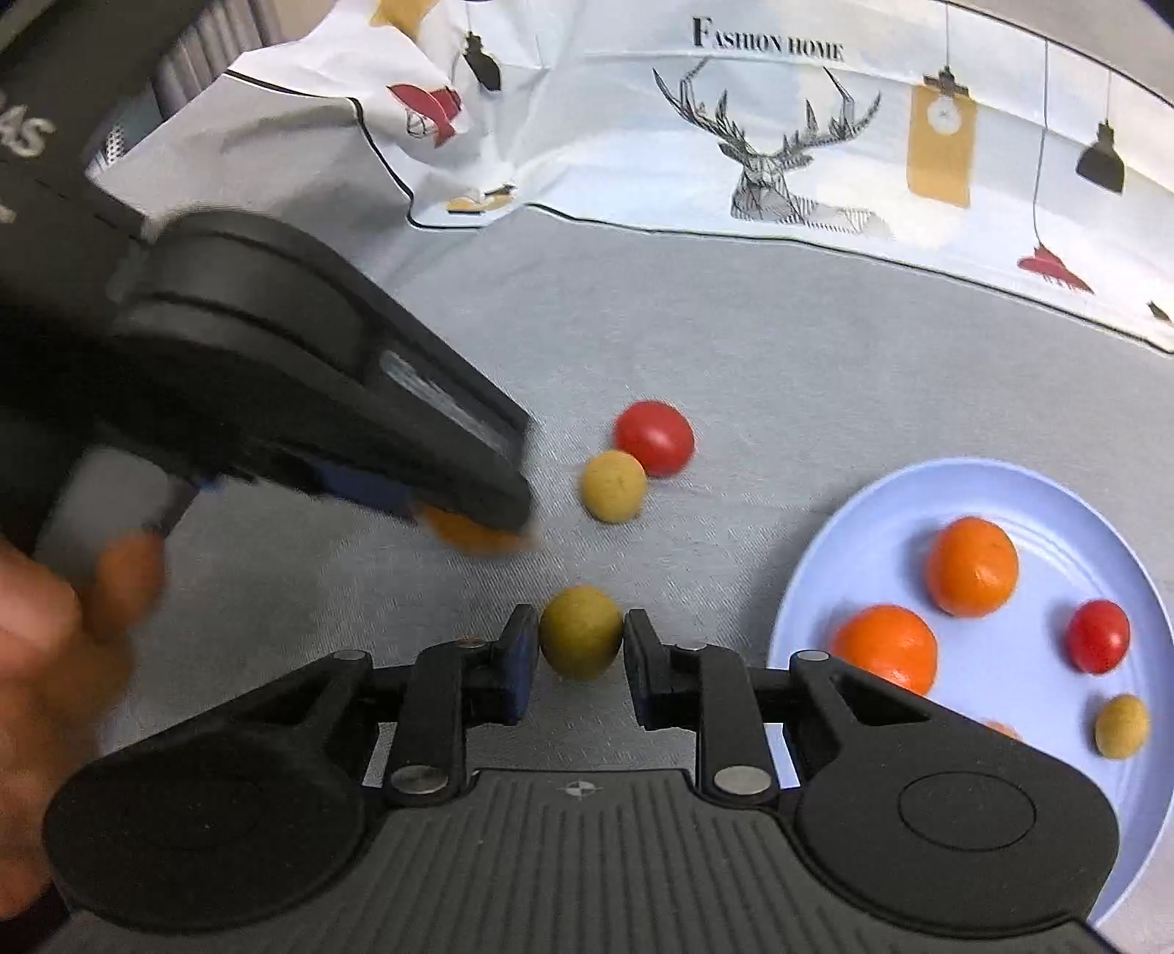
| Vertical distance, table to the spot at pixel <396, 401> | 0.130 m |
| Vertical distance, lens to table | 0.192 m |
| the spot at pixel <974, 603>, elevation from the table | 0.022 m |
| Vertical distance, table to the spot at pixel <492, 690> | 0.099 m |
